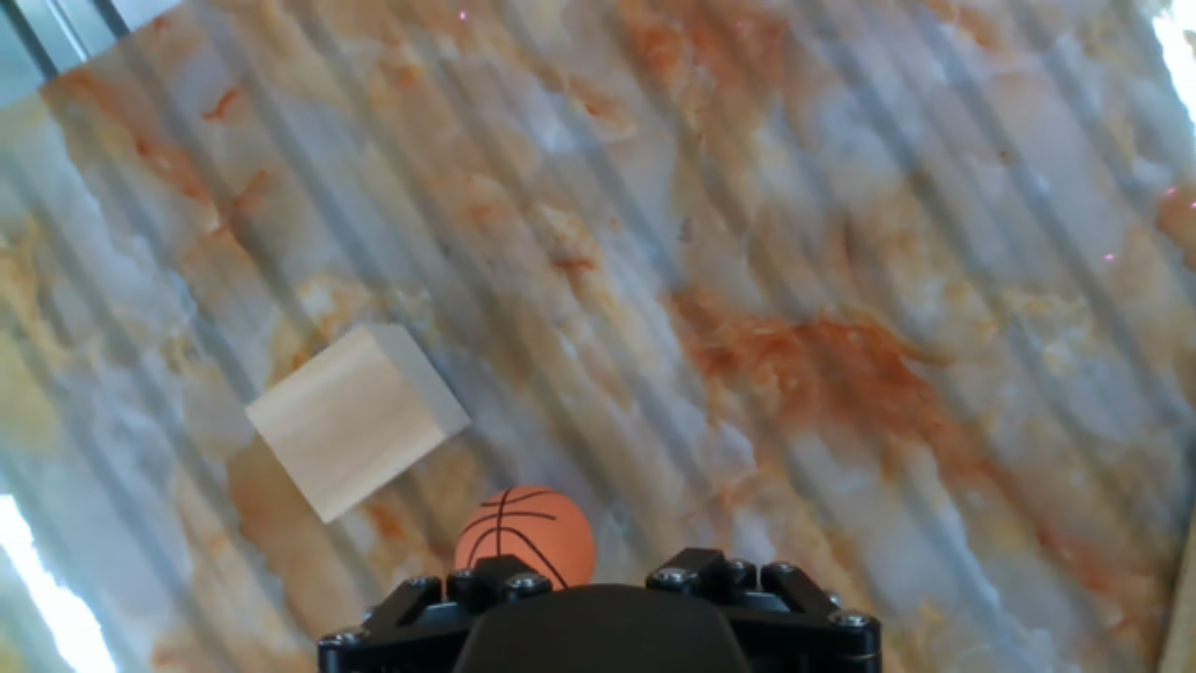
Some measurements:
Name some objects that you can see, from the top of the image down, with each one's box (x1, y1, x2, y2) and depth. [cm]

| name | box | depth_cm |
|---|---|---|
| beige wooden block | [247, 325, 469, 522] | 34.5 |
| orange basketball | [456, 486, 596, 589] | 35.2 |

